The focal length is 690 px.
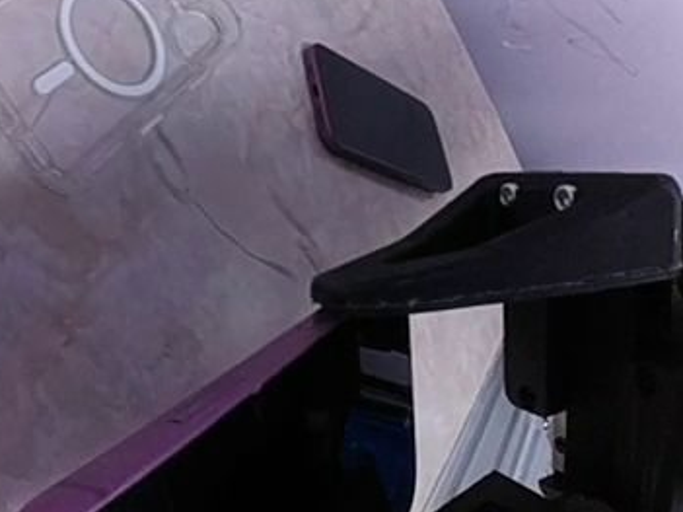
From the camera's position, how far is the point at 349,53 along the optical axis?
440 millimetres

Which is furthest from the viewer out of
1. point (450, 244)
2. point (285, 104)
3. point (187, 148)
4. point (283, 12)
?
point (283, 12)

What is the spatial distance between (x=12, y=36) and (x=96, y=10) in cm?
4.8

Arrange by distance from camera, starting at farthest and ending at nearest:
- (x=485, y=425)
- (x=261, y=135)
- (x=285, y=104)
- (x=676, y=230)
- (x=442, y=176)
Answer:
(x=442, y=176), (x=485, y=425), (x=285, y=104), (x=261, y=135), (x=676, y=230)

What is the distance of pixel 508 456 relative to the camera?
444 mm

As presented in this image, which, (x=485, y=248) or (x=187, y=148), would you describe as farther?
(x=187, y=148)

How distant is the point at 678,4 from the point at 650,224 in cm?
63.3

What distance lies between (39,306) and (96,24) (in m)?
0.122

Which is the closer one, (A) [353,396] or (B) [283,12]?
(A) [353,396]

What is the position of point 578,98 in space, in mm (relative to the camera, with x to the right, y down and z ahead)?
(265, -172, 720)

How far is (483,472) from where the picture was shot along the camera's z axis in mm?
410

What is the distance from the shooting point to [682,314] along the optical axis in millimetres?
156

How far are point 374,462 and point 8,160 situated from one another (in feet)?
0.490

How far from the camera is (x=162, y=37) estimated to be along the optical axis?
0.936 ft

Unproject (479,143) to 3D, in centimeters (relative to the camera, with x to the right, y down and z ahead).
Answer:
(12.6, -10.1, 61.2)

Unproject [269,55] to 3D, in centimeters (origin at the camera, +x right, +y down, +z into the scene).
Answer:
(-3.9, -10.8, 35.9)

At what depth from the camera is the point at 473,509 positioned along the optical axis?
18.2 cm

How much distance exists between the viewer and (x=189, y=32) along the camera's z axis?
30.4cm

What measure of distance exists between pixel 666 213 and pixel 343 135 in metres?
0.262

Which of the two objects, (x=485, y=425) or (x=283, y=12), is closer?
(x=283, y=12)

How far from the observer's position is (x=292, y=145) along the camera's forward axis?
349 millimetres

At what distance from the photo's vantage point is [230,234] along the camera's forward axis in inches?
11.28

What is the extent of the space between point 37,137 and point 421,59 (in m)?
0.397
